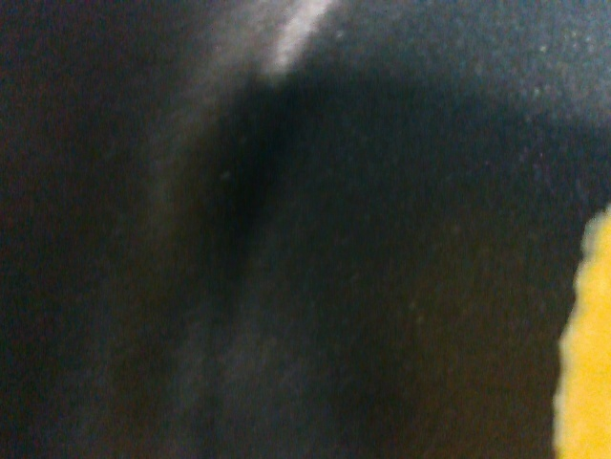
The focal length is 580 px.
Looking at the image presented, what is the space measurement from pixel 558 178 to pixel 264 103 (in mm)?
39

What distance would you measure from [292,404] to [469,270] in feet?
0.10

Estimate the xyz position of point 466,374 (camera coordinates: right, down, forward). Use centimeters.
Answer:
(2.1, 1.9, 7.6)

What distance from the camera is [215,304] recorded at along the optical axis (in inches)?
2.98

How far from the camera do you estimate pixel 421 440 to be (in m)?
0.08

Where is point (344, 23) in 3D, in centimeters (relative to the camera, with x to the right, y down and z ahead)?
(0.5, -2.7, 7.6)

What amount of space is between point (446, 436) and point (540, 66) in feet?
0.16

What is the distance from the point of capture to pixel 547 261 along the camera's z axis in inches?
2.98

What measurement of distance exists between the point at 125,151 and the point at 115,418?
3.2 centimetres

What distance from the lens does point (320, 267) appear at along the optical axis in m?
0.08

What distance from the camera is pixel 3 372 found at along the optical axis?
0.208 feet

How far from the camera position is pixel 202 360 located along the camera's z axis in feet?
0.25

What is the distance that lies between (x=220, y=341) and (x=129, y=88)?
33mm

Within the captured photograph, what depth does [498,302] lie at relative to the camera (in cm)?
7.6

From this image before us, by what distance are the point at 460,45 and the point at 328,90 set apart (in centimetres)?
1.8

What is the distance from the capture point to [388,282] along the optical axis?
0.249 ft

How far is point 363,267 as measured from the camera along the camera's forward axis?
0.08 m

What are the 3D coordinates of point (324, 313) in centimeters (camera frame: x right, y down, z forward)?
(0.2, 1.1, 7.6)
